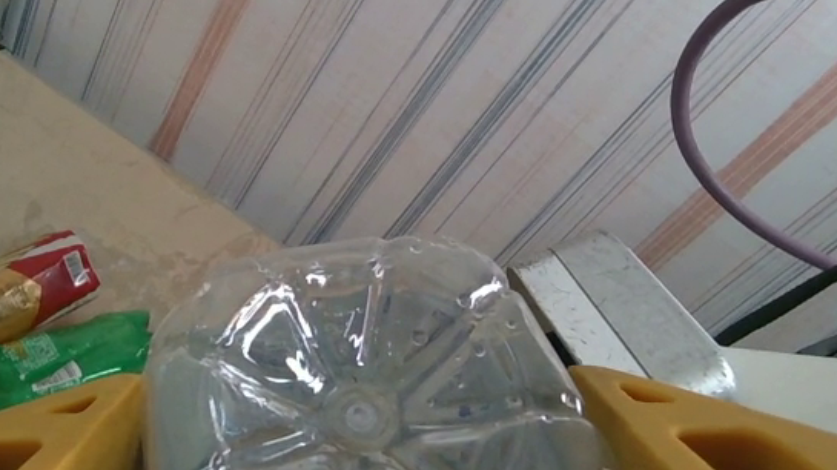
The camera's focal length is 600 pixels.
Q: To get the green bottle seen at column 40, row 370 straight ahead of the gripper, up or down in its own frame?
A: Move down.
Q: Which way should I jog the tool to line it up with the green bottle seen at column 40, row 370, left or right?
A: Should be left.
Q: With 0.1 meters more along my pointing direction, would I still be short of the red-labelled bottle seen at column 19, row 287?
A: yes
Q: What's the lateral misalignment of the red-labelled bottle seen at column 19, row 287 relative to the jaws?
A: 0.229 meters to the left, roughly.
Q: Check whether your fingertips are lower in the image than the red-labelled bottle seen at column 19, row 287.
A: Yes.
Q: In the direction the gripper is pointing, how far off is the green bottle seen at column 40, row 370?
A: Around 0.232 meters forward.
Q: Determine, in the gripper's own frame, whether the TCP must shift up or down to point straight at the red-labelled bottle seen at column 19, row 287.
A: It's down in the gripper's frame.
